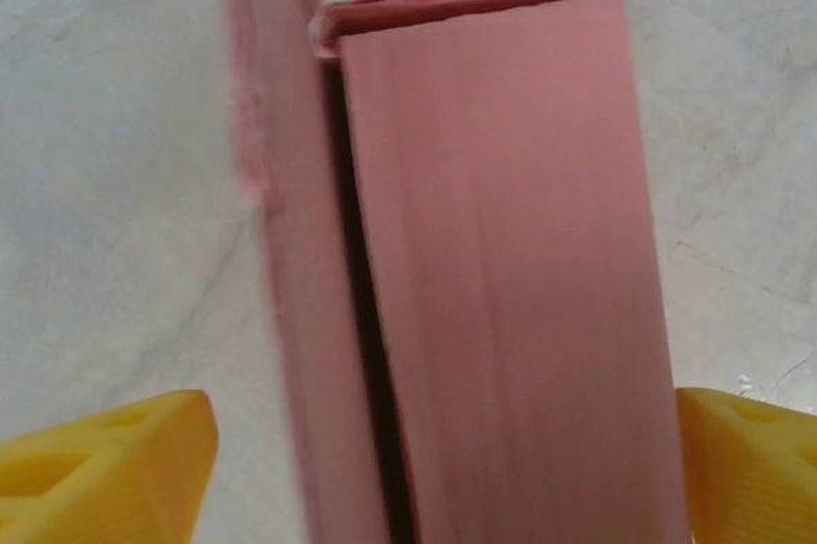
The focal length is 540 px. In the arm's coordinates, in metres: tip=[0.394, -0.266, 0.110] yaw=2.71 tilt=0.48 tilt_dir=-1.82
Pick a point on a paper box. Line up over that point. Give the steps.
Paper box: at (440, 142)
Spot straight below the gripper: (439, 419)
Error right in the image ≈ 0.003 m
Error up in the image ≈ 0.044 m
Image right, in the arm's axes = (cos(yaw), sin(yaw)) = (cos(2.71), sin(2.71)) = (-0.908, 0.418)
Image up, in the arm's axes = (-sin(yaw), cos(yaw)) = (-0.418, -0.908)
Move = error right * image right + error up * image up = 0.003 * (-0.908, 0.418) + 0.044 * (-0.418, -0.908) = (-0.021, -0.039) m
Goal = tip + move = (0.394, -0.266) + (-0.021, -0.039) = (0.373, -0.305) m
Distance to move = sqrt((-0.021)^2 + (-0.039)^2) = 0.044 m
Lined up already (within 0.02 m)? 0.044 >= 0.02, so no
